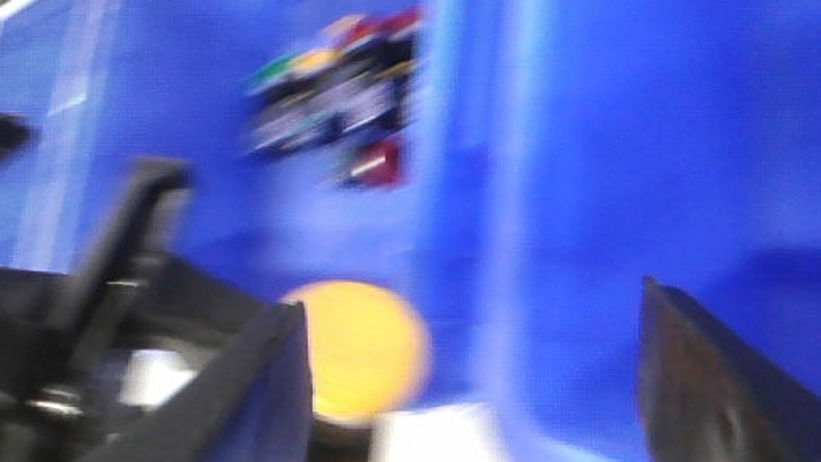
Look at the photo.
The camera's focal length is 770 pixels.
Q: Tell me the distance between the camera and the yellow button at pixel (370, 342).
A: Roughly 19.1 cm.
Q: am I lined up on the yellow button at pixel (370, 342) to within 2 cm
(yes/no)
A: No.
